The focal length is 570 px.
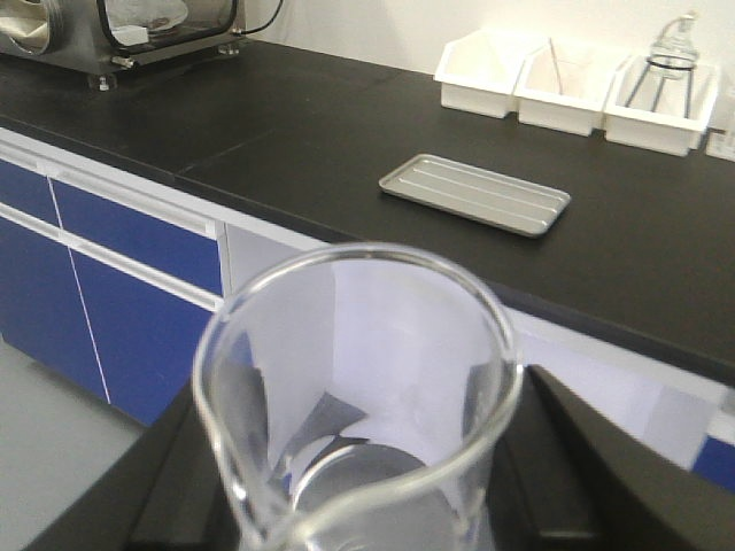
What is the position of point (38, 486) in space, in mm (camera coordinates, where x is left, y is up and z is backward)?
(710, -498, -1244)

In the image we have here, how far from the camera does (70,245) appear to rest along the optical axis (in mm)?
1089

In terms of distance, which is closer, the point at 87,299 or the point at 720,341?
the point at 720,341

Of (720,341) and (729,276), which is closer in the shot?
(720,341)

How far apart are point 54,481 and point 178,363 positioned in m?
0.464

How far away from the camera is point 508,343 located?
10.6 centimetres

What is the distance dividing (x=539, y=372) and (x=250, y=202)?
0.683m

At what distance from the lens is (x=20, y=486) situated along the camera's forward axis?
124.3cm

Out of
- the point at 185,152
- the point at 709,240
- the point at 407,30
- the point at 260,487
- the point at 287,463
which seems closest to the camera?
the point at 260,487

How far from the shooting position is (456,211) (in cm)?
74.5

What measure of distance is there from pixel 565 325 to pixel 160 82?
0.978 metres

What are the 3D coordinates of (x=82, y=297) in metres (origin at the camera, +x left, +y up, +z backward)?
(0.576, -0.083, -1.162)

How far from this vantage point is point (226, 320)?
4.31 inches

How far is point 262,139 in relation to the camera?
949 mm

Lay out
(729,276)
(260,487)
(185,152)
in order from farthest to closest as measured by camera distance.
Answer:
(185,152), (729,276), (260,487)

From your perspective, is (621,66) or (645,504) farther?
(621,66)

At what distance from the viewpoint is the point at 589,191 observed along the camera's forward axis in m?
0.838

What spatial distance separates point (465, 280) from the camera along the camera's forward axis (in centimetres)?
11.7

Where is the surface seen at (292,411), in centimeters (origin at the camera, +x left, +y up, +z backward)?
(1.6, -3.3, -12.1)

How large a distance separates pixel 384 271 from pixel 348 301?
1.1cm

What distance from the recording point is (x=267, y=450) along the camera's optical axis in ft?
0.359

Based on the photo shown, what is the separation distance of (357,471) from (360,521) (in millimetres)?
40
